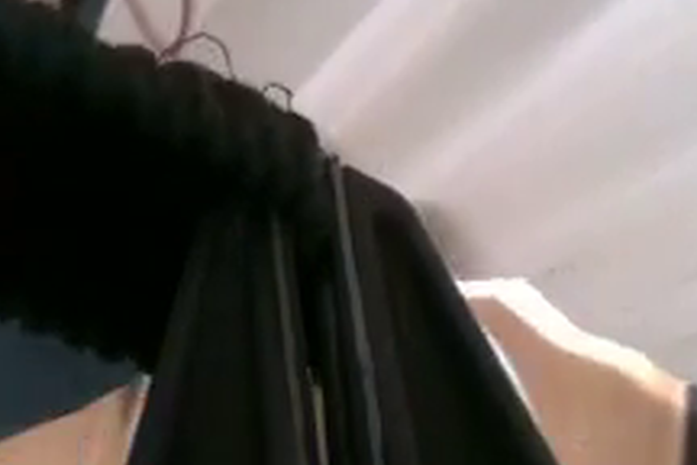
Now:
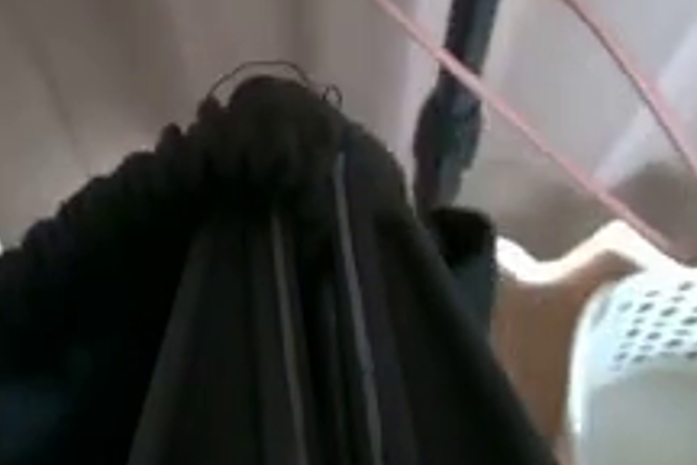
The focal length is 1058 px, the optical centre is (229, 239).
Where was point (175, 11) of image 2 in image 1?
out of view
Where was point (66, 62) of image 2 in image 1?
out of view
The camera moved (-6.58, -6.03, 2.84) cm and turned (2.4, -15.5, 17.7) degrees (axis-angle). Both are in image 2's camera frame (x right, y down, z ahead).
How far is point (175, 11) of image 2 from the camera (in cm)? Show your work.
Same point in image 1: out of view, so can't triangulate
Depth ≈ 87.5 cm
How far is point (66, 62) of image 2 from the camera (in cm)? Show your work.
Same point in image 1: out of view, so can't triangulate
Depth ≈ 100.8 cm
